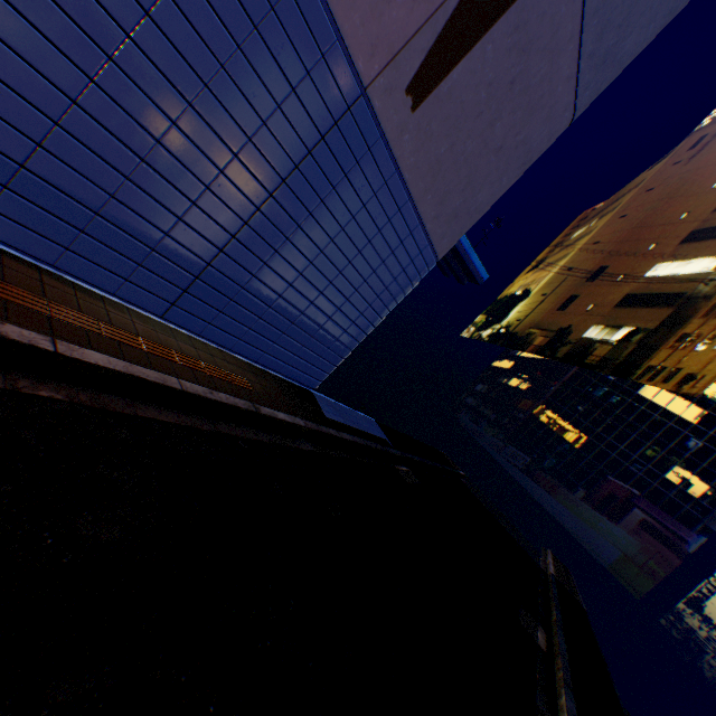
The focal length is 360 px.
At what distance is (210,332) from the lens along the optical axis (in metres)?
6.21

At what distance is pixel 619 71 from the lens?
837cm

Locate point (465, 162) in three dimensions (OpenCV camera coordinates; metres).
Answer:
(2.19, -3.97, 7.27)

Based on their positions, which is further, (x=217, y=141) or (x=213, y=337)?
(x=213, y=337)

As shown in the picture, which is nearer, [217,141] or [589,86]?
[217,141]

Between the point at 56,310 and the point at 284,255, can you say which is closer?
the point at 56,310

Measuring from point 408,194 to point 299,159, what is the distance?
8.33ft

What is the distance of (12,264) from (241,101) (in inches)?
123

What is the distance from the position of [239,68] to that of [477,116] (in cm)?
455

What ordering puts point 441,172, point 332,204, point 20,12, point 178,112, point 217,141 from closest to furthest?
point 20,12, point 178,112, point 217,141, point 332,204, point 441,172

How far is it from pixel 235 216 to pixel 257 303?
163cm

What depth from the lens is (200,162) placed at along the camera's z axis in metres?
4.50

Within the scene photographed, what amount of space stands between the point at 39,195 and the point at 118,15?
1923 millimetres

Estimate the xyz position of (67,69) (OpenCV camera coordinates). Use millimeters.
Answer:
(-2738, -2717, 3377)

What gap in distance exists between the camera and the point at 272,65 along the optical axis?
14.1ft

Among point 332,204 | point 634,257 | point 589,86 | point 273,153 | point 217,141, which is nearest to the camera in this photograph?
point 217,141

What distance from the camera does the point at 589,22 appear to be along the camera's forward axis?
270 inches

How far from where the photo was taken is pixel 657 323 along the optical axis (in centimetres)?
2241

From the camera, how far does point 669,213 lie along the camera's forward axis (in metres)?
31.1

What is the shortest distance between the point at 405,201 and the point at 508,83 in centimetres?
279

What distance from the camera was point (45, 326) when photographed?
3.41 metres

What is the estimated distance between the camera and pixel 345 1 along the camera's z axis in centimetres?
434

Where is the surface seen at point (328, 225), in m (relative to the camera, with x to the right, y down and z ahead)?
(-0.52, -2.31, 6.23)
